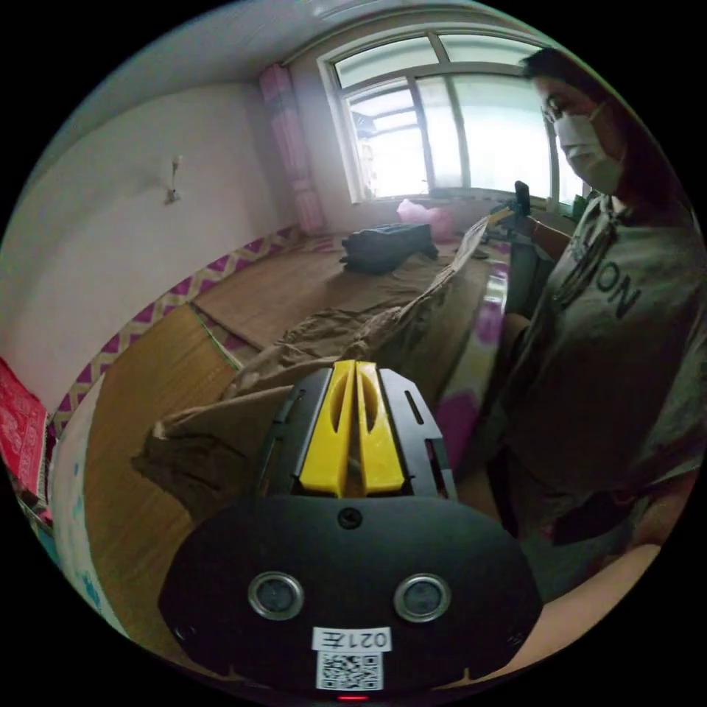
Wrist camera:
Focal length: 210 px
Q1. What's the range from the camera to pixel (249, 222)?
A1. 1523 mm

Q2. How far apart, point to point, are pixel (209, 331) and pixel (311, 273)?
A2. 614 mm

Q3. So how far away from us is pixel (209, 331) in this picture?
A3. 829 mm

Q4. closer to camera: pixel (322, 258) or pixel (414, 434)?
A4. Pixel (414, 434)

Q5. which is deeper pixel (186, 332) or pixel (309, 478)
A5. Pixel (186, 332)

